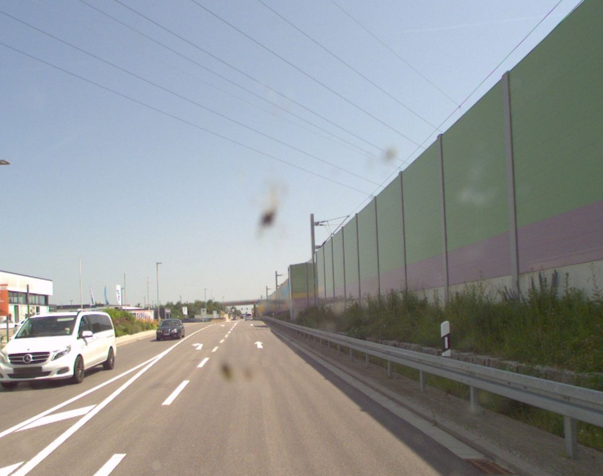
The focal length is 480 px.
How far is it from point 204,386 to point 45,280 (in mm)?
61464

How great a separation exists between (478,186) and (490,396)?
23.4ft

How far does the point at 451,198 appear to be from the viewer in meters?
15.1

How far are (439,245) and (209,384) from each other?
8.92 m

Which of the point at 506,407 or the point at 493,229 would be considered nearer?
the point at 506,407

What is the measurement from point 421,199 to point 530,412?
1114 centimetres

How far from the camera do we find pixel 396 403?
813 centimetres

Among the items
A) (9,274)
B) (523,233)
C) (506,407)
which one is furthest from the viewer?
(9,274)

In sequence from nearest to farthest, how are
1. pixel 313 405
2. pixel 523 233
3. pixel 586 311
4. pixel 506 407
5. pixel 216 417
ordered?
pixel 216 417, pixel 506 407, pixel 313 405, pixel 586 311, pixel 523 233

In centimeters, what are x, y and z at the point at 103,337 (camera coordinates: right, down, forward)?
(-602, 293, 1357)

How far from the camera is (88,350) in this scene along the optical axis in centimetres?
1206

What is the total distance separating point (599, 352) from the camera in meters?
7.30

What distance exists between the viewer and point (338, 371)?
12627 millimetres

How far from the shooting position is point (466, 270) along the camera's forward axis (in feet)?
45.9

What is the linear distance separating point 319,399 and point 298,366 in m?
5.39

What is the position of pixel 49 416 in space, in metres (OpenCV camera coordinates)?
(-4.11, 2.84, 7.02)

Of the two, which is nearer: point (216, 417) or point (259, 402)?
point (216, 417)

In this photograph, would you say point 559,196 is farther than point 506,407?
Yes

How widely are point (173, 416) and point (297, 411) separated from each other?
6.36 feet

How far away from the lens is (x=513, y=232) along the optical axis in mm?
11679

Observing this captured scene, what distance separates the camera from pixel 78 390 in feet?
32.5

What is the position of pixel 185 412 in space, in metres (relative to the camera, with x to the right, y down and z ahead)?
(-1.84, 2.70, 7.06)

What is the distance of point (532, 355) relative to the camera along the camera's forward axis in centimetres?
858
